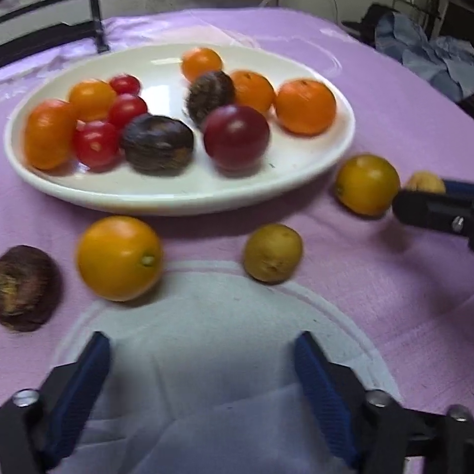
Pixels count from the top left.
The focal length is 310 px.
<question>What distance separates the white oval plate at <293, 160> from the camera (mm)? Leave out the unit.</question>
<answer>184</answer>
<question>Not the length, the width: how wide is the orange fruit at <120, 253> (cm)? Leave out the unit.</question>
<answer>3.6</answer>
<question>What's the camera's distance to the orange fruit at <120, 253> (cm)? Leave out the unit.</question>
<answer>11.6</answer>
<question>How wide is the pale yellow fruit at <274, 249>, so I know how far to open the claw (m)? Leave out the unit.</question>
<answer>0.025</answer>
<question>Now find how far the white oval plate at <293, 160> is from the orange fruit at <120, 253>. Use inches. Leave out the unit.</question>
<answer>5.0</answer>
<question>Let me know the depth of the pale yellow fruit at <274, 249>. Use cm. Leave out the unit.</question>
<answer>13.1</answer>
